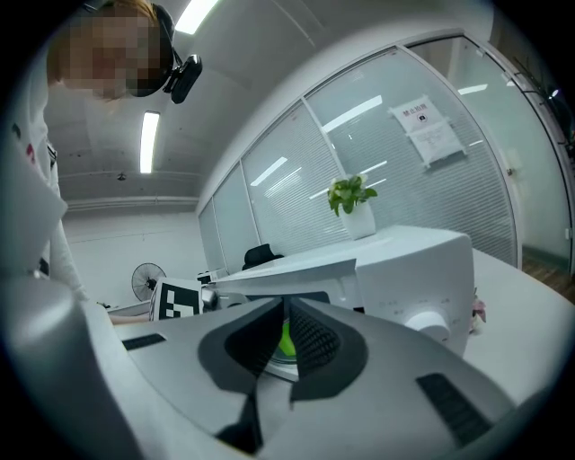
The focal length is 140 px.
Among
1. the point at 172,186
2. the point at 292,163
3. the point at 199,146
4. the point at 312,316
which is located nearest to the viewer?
the point at 312,316

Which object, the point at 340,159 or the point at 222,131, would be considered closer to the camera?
the point at 340,159

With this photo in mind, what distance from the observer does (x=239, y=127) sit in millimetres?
1680

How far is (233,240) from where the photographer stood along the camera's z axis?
76.19 inches

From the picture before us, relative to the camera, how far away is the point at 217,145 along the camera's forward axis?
2.120 m

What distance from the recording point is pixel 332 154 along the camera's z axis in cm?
96.3

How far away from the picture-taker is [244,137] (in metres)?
1.605

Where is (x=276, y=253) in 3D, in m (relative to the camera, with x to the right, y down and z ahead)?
(-0.144, 0.247, 1.397)

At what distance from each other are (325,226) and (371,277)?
0.987m

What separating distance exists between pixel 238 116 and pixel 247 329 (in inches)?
102.35

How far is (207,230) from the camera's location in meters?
2.575

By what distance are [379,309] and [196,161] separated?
3.817 metres

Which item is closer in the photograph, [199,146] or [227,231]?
[227,231]

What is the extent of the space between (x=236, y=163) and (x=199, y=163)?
5.990 ft

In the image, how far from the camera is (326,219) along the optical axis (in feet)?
3.438

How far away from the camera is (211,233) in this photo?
2.457m

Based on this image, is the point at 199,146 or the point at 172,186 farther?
the point at 172,186

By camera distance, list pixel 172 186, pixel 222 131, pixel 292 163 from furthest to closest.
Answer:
1. pixel 172 186
2. pixel 222 131
3. pixel 292 163

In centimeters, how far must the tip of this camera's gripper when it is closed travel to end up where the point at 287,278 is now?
7.3

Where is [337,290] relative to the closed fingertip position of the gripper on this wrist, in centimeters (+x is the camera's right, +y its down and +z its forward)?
(6.1, 1.6, 3.6)

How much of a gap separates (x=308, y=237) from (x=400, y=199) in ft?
2.460

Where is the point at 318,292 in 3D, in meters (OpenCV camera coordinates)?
(0.036, 0.078, 0.159)

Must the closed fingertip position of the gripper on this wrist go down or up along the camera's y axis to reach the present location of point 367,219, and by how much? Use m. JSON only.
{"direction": "up", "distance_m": 0.074}

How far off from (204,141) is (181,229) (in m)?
2.053

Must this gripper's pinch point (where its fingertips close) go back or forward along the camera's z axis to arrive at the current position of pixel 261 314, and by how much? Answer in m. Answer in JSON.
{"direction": "back", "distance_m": 0.027}

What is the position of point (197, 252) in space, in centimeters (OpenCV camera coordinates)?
(-215.2, 50.4, 275.7)

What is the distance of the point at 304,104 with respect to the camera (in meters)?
1.058
